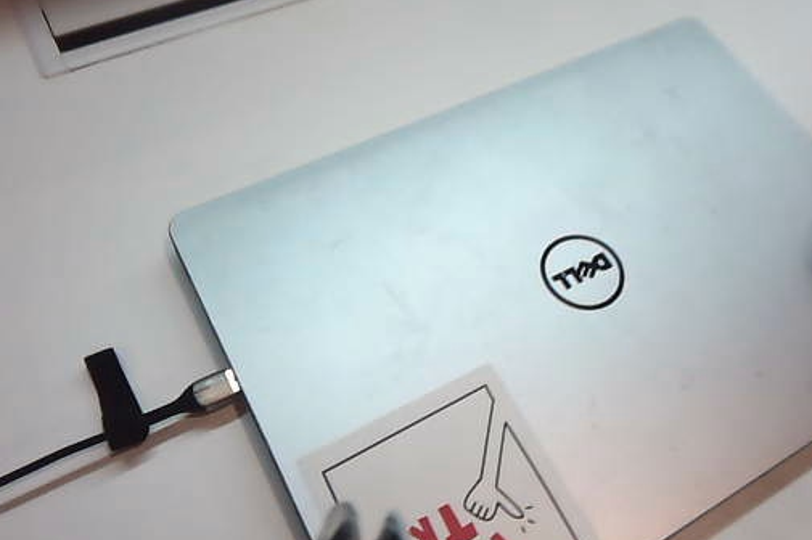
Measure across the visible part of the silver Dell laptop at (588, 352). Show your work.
Actual size ≈ 22.8 cm
Endpoints: (471, 101), (672, 532)
Size in the image = √((672 − 471)² + (532 − 101)²) = 476 px
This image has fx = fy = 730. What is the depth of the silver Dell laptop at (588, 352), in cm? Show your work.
Depth = focal length × actual size / size in the image = 730 × 22.8 / 476 = 35.0 cm
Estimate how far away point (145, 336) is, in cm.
33.1
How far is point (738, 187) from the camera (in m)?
0.377
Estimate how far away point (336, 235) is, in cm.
34.2
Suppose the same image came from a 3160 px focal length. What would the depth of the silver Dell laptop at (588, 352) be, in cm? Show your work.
Depth = focal length × actual size / size in the image = 3160 × 22.8 / 476 = 151.4 cm
